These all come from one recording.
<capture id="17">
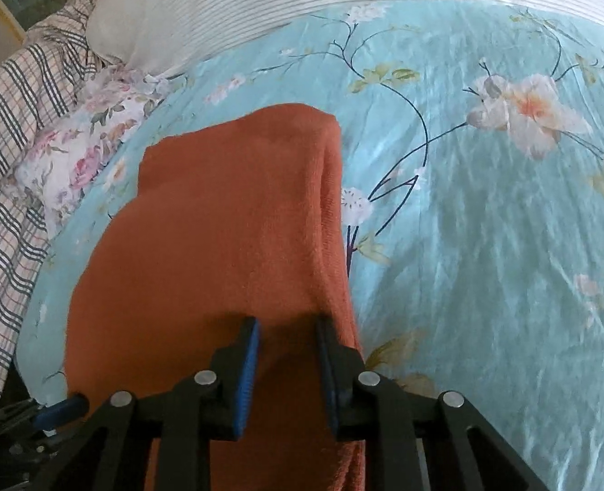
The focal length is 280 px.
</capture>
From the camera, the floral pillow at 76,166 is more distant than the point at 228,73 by 64 millimeters.
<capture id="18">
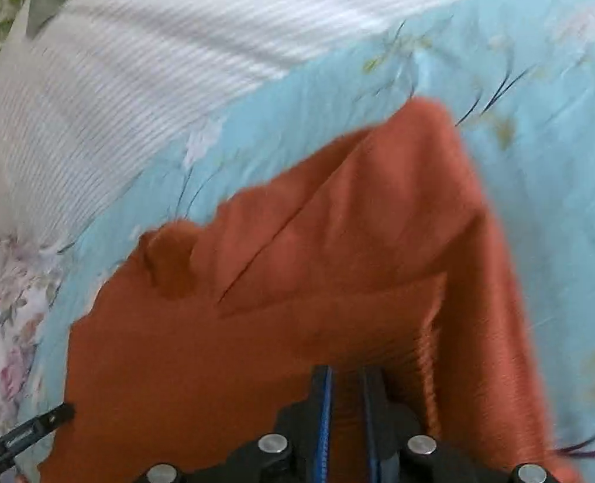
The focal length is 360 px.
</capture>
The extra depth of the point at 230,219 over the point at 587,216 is 137 millimeters.
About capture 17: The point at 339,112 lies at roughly 237 millimeters from the camera.
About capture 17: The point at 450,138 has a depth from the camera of 176 millimeters.
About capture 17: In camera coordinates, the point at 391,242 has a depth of 152 millimeters.
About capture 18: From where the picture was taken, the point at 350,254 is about 170 millimeters away.
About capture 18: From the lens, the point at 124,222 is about 456 millimeters away.
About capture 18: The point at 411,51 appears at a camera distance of 248 millimeters.
